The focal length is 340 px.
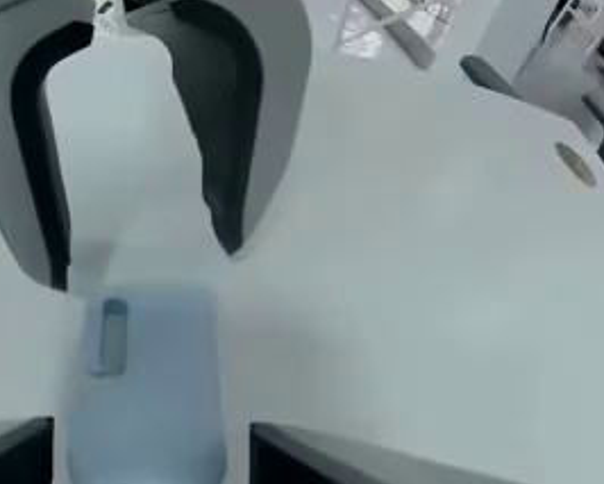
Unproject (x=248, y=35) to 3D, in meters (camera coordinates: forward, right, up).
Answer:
(0.095, -0.012, 0.061)

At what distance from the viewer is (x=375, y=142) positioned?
24.4cm

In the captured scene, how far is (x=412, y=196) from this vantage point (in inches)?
8.80

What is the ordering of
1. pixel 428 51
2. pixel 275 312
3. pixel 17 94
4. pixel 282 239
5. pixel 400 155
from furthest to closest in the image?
pixel 428 51 → pixel 400 155 → pixel 282 239 → pixel 275 312 → pixel 17 94

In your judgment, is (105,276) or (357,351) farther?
(357,351)

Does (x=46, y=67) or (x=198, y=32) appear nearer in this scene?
(x=46, y=67)

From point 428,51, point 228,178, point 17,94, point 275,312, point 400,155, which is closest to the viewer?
point 17,94

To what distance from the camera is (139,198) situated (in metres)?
0.16

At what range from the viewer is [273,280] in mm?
160

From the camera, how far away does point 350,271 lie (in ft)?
0.58

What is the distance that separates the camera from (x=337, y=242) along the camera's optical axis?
0.605ft

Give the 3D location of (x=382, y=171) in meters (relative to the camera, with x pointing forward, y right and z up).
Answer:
(0.228, 0.052, 0.044)

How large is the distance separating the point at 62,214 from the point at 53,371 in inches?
2.47

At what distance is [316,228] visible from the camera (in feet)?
0.61

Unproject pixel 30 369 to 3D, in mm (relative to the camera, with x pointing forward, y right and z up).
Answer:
(96, -99, -51)

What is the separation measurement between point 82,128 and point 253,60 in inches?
5.58

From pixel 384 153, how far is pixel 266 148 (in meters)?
0.14

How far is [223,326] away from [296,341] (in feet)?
0.10

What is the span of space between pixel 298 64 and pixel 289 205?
0.290 feet

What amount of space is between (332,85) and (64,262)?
0.24 m

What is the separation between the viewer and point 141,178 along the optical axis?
6.68 inches

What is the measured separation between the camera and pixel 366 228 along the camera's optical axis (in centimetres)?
19.6

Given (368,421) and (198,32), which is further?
(368,421)
